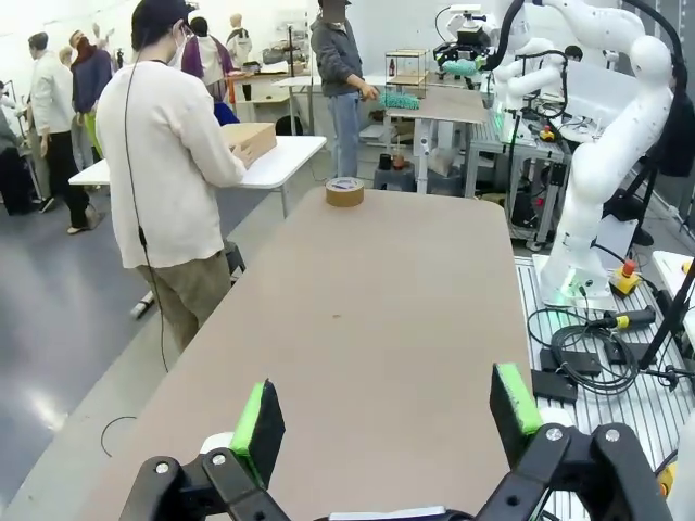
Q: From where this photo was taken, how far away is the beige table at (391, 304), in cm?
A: 76 cm
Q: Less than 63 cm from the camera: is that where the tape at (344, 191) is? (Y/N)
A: N
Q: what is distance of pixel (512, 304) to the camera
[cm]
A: 74 cm
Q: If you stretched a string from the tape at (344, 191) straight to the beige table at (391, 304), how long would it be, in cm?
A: 44 cm
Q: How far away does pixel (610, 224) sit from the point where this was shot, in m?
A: 1.84 m
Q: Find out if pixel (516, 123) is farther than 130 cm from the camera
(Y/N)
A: Y
